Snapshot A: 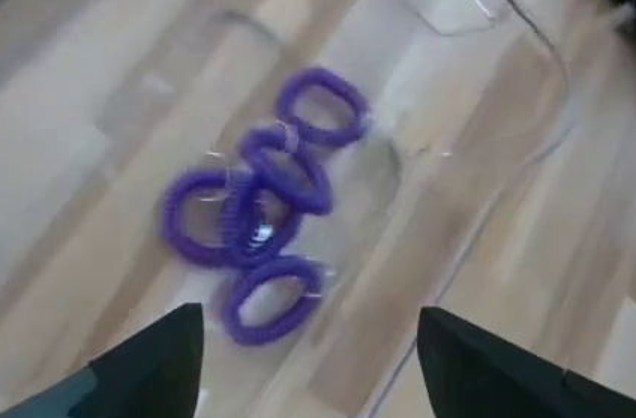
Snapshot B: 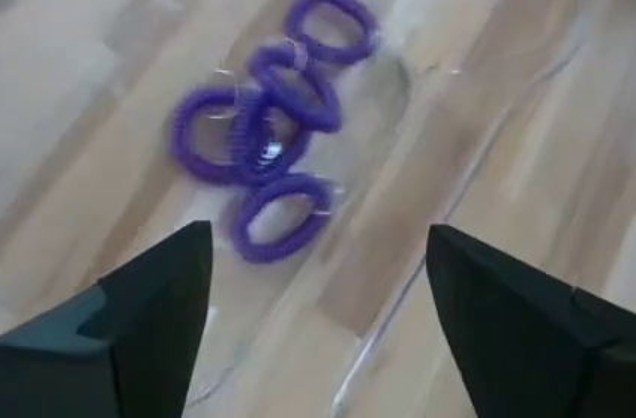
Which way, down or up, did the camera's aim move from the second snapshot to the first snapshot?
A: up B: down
A: up
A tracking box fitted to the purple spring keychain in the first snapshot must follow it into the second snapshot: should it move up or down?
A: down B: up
B: up
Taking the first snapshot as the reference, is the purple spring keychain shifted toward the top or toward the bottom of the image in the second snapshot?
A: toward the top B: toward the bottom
A: toward the top
